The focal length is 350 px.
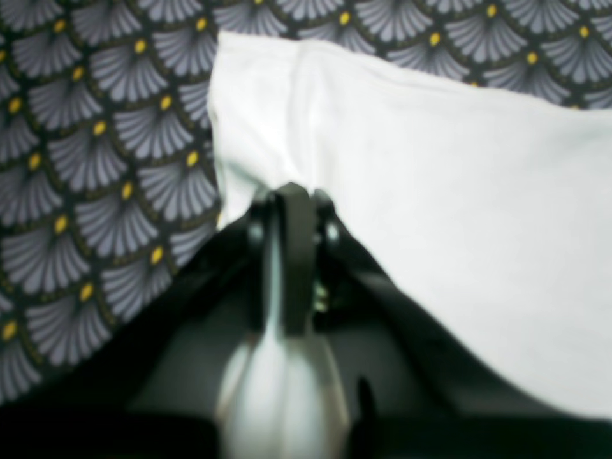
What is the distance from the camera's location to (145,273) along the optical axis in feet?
0.408

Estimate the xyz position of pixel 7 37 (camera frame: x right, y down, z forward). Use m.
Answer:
(-0.133, -0.086, 0.145)

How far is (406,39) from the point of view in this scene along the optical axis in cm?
15.1

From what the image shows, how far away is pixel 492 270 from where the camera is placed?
5.06 inches

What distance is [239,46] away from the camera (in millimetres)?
147

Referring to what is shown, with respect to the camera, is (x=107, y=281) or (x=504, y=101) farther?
(x=504, y=101)

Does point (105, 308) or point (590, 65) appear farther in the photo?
point (590, 65)

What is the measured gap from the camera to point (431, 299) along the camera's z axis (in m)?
0.126

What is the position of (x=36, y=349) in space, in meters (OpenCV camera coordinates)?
(-0.097, 0.043, 0.116)

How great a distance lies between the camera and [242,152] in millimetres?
126

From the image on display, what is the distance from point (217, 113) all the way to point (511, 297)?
0.129 m

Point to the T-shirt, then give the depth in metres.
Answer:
(443, 190), 0.134 metres

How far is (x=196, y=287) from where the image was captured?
0.073 metres

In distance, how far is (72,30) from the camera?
0.479 feet

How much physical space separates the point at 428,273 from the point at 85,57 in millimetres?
166

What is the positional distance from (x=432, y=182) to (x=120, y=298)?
0.408 ft

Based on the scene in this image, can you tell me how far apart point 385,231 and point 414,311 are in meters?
0.063
